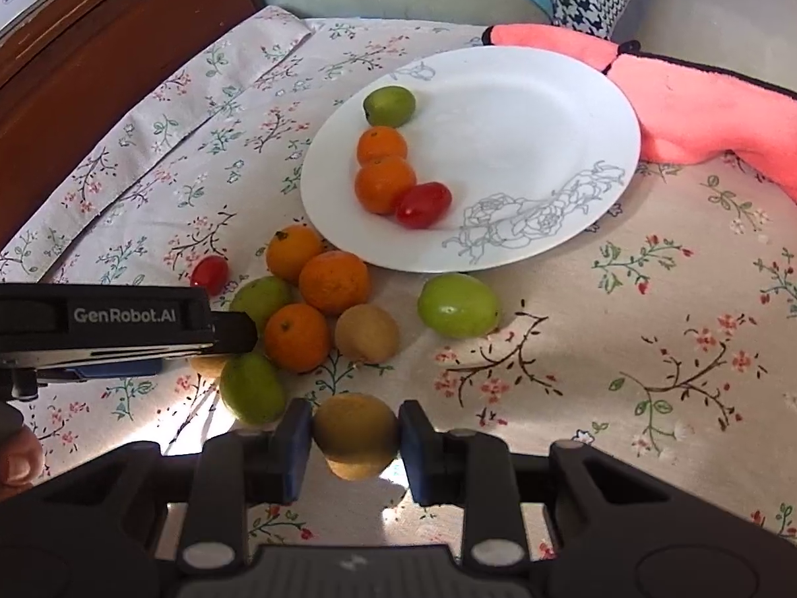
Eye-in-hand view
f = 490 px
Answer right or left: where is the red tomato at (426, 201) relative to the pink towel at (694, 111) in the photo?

left

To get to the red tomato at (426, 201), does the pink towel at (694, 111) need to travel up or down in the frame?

down

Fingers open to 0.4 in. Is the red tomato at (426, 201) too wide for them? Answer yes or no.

yes

